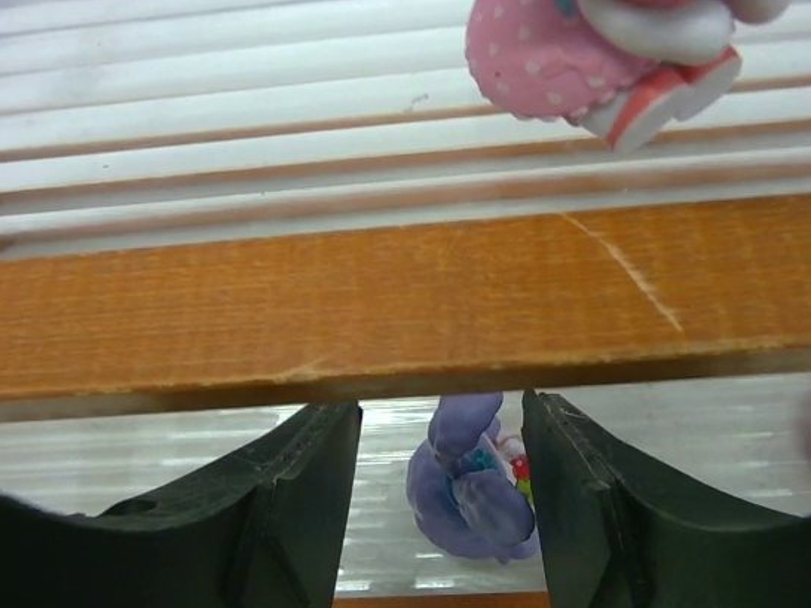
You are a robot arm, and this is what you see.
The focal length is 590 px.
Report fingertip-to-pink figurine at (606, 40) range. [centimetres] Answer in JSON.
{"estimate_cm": 10.0}
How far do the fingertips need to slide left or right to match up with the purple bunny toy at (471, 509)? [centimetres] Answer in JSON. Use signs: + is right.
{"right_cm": 0.9}
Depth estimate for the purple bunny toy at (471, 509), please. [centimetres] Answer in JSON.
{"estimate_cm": 13.1}
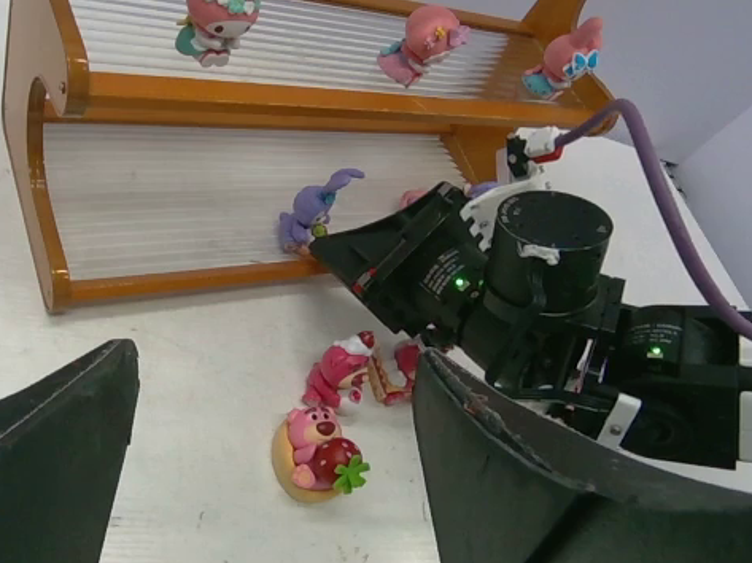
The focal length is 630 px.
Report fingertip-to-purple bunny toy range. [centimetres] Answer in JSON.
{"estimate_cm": 35.9}
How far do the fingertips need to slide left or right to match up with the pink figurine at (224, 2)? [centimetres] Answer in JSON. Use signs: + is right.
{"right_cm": -3.7}
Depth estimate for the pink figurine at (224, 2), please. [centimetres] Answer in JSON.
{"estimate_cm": 34.1}
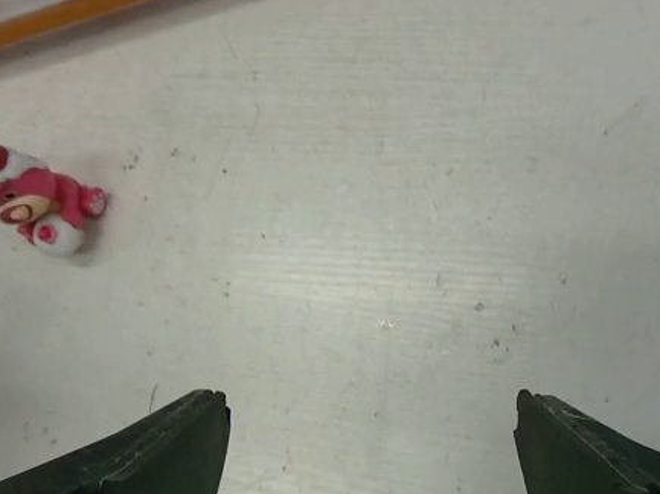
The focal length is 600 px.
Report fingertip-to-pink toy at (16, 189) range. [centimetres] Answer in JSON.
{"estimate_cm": 21.5}
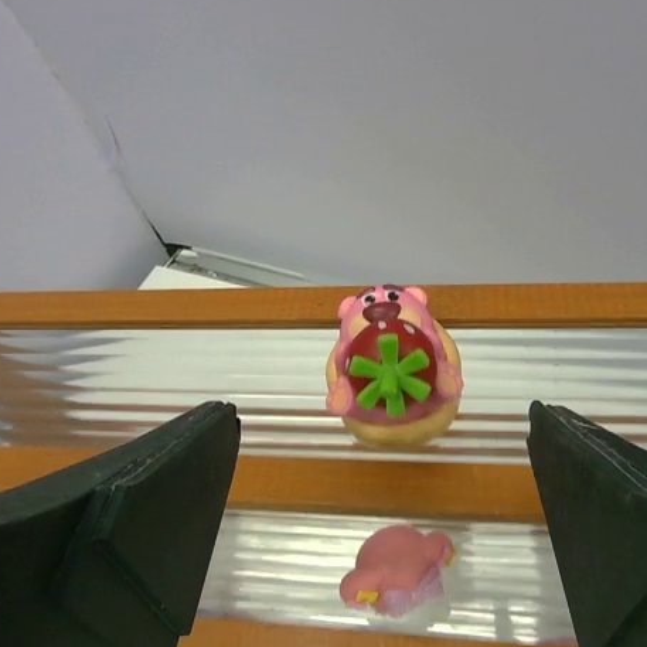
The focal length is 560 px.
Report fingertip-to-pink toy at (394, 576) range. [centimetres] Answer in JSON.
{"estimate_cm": 14.8}
